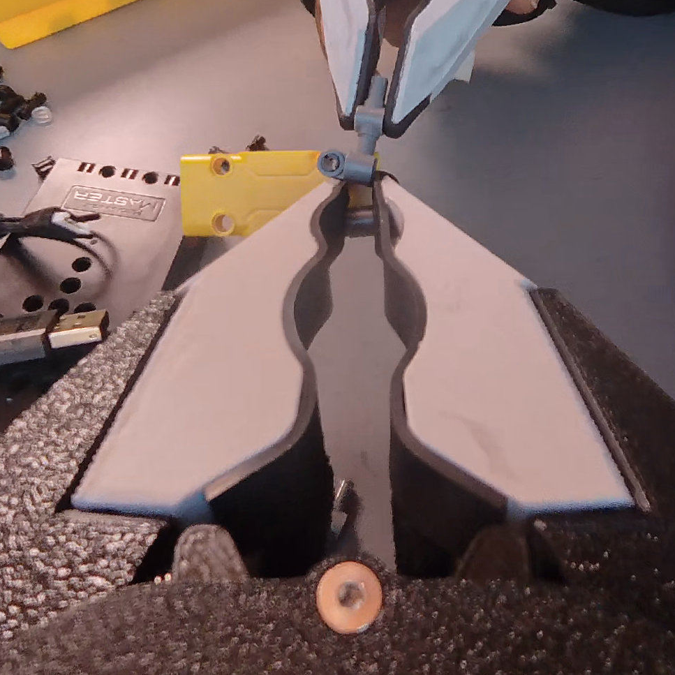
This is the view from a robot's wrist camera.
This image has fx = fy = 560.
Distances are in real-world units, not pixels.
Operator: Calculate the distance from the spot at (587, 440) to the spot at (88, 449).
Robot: 6.3 centimetres.
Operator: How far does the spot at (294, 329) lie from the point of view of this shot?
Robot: 9.1 centimetres.
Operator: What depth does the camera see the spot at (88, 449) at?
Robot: 7.5 centimetres.
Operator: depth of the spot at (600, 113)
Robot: 26.2 centimetres.
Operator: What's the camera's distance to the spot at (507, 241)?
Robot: 22.5 centimetres.
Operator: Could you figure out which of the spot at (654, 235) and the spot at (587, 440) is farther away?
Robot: The spot at (654, 235).
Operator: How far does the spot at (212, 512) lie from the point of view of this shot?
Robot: 6.9 centimetres.
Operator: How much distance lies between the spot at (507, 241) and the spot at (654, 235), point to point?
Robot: 6.5 centimetres.
